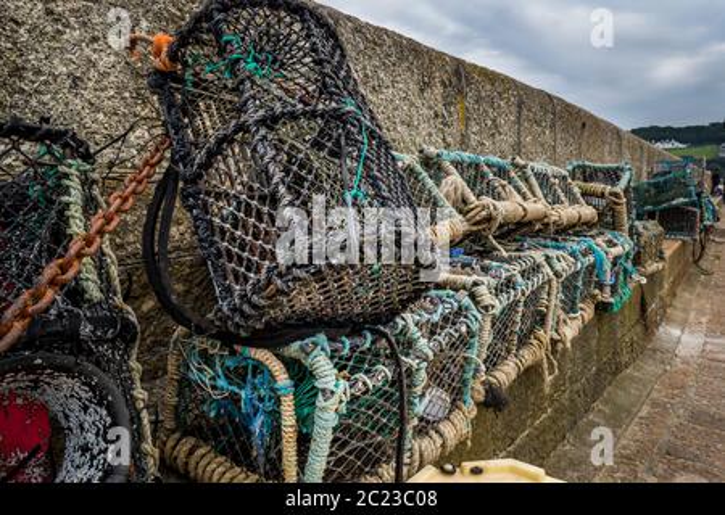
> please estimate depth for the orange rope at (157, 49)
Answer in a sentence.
The orange rope at (157, 49) sits 1.33m from the camera.
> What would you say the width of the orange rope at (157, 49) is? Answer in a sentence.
To fit around the orange rope at (157, 49), the fingers should spread 0.05m.
